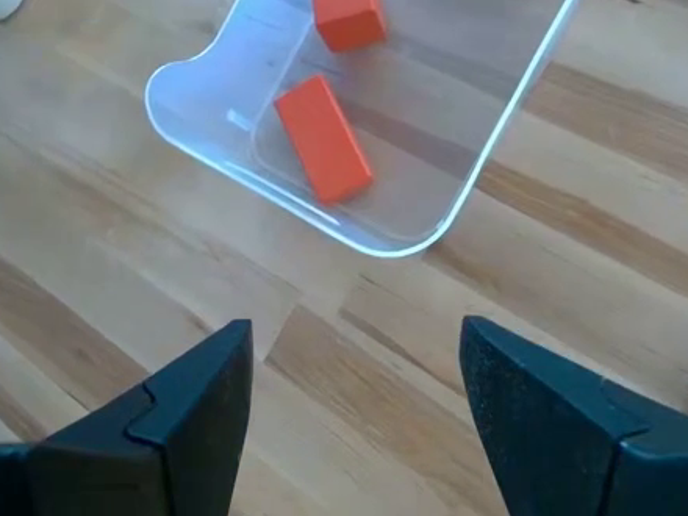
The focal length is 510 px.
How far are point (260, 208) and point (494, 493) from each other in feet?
0.614

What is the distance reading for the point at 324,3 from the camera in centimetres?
24.9

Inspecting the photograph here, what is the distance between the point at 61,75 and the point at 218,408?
1.090 feet

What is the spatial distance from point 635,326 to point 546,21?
15.4cm

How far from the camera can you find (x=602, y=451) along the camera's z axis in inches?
2.53

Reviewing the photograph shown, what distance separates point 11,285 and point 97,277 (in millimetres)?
68

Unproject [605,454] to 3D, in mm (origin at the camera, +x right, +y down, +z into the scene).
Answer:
(32, 24, 64)

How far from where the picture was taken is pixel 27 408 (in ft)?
1.017

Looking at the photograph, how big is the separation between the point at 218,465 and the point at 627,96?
252 millimetres

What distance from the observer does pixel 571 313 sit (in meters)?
0.245

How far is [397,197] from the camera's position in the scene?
267 mm

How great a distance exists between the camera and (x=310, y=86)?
263 mm

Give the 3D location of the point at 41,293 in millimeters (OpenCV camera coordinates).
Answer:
(-195, 23, 314)

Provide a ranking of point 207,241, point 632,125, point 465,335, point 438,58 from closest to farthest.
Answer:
1. point 465,335
2. point 632,125
3. point 438,58
4. point 207,241

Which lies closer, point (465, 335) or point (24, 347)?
point (465, 335)

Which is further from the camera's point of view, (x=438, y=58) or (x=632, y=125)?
(x=438, y=58)

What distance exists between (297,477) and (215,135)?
19.7 centimetres

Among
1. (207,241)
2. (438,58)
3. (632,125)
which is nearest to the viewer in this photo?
(632,125)

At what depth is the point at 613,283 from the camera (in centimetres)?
24.2

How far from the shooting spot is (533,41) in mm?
258

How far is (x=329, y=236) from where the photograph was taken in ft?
0.901

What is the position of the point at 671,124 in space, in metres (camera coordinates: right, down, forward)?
(0.151, -0.062, 0.241)
